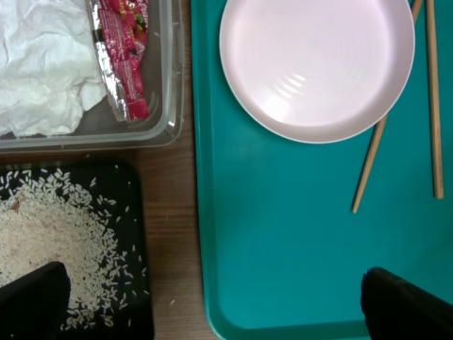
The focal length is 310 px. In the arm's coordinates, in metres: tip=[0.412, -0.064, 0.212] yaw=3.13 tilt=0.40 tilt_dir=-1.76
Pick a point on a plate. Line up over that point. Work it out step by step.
Plate: at (317, 53)
Going straight down, the gripper lands at: (199, 193)
Offset right in the image ≈ 0.115 m
Offset up in the image ≈ 0.139 m
Image right, in the arm's axes = (cos(yaw), sin(yaw)) = (cos(3.13), sin(3.13)) = (-1.000, 0.012)
Image up, in the arm's axes = (-sin(yaw), cos(yaw)) = (-0.012, -1.000)
Move = offset right · image right + offset up · image up = 0.115 · (-1.000, 0.012) + 0.139 · (-0.012, -1.000) = (-0.117, -0.138) m
New position = tip + move = (0.412, -0.064) + (-0.117, -0.138) = (0.295, -0.202) m
Length of the move = √((-0.117)² + (-0.138)²) = 0.181 m
Lined up to begin with (within 0.02 m)? 0.181 ≥ 0.02, so no
